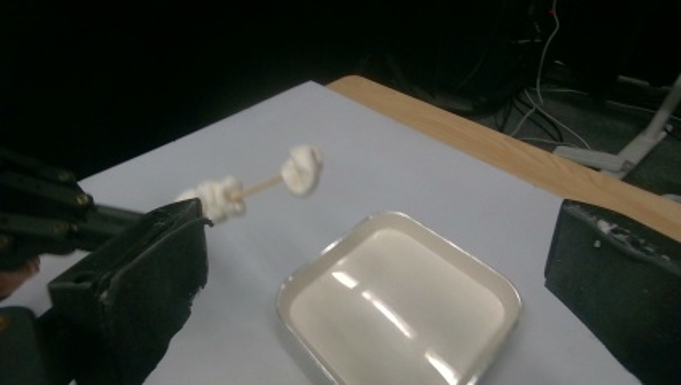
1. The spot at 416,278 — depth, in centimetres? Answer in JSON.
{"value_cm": 30.1}
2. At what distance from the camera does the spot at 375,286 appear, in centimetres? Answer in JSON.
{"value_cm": 29.8}
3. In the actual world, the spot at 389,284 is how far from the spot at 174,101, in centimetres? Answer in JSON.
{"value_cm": 57.3}
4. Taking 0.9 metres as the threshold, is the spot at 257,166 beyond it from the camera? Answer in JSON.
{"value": false}
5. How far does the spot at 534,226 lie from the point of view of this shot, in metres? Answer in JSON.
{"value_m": 0.334}
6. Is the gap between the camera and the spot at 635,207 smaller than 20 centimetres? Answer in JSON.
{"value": false}
